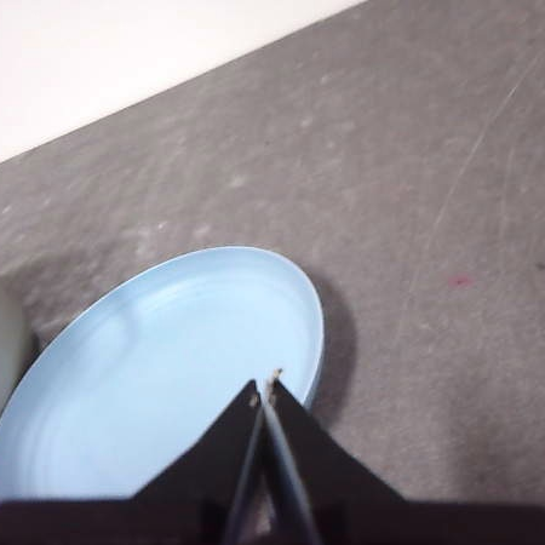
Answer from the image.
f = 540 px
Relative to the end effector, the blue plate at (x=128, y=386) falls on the left.
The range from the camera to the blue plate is 12.9 in.
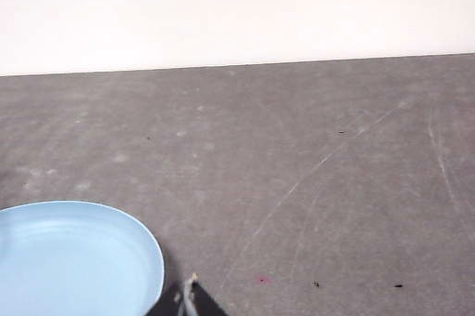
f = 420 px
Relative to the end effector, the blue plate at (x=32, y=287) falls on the left.
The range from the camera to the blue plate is 12.1 in.
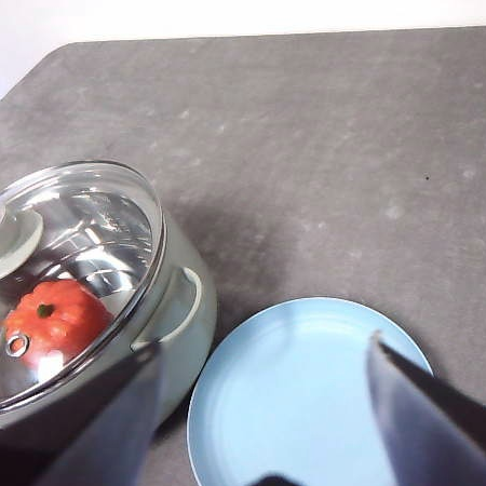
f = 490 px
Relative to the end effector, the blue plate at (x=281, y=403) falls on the right.
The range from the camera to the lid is 16.5 in.
